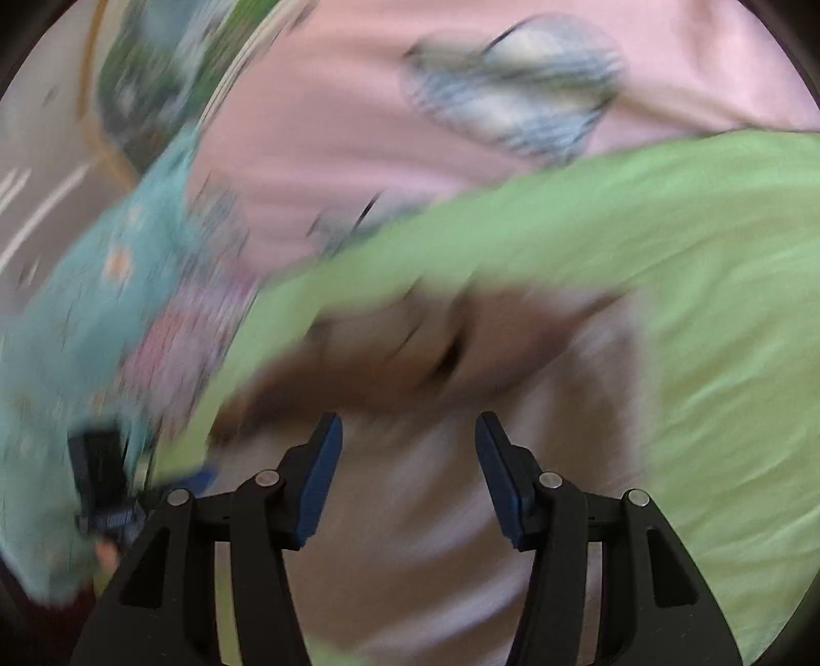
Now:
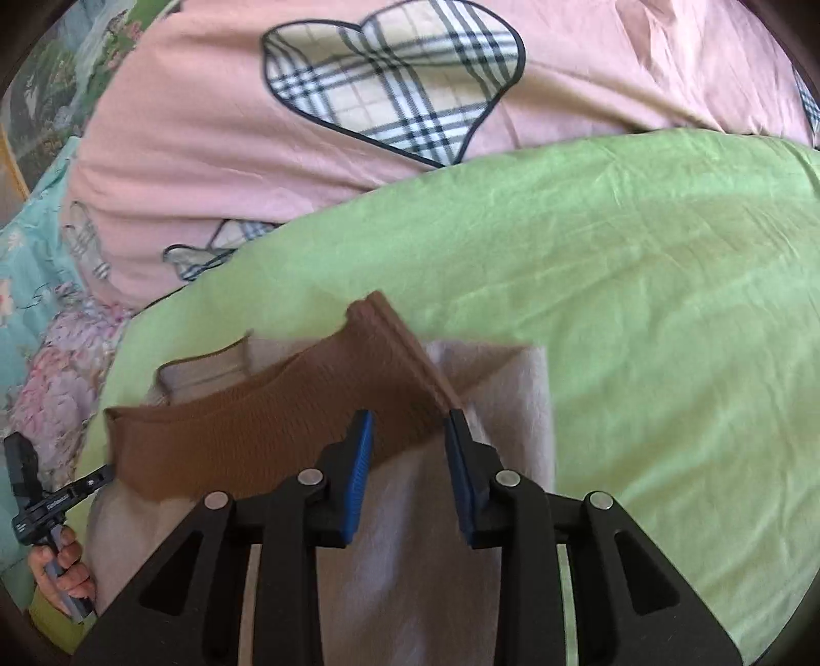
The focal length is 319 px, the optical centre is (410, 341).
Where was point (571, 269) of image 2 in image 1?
[656, 245]
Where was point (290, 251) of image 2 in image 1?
[432, 230]
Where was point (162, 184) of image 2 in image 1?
[306, 169]
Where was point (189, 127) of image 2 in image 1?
[334, 123]
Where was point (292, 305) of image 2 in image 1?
[437, 271]
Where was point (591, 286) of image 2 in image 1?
[671, 258]
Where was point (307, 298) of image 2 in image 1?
[451, 266]
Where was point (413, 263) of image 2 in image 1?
[539, 239]
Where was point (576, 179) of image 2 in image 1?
[661, 175]
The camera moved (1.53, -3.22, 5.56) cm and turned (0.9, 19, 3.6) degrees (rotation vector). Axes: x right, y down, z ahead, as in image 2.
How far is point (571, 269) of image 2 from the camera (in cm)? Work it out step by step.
In image 1: (656, 245)
Lens distortion: too large to triangulate
Depth ≈ 15.5 cm
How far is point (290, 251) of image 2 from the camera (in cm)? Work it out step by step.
In image 1: (432, 230)
Lens distortion: too large to triangulate
Depth ≈ 26.2 cm
